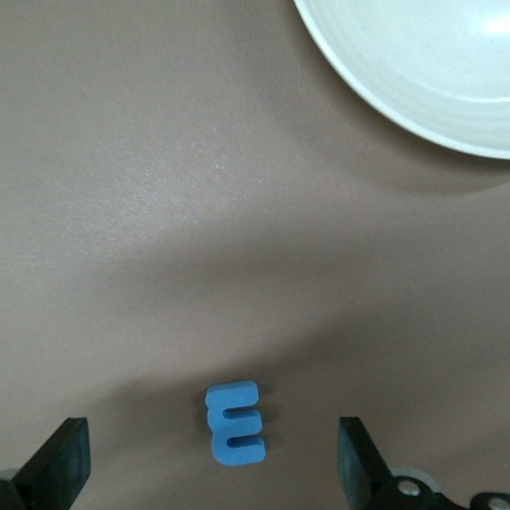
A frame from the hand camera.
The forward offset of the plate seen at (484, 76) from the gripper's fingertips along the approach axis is 4.6 cm.
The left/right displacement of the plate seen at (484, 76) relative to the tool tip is 12.4 cm right.
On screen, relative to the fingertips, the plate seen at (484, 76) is higher.
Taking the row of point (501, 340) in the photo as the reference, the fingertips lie below it.
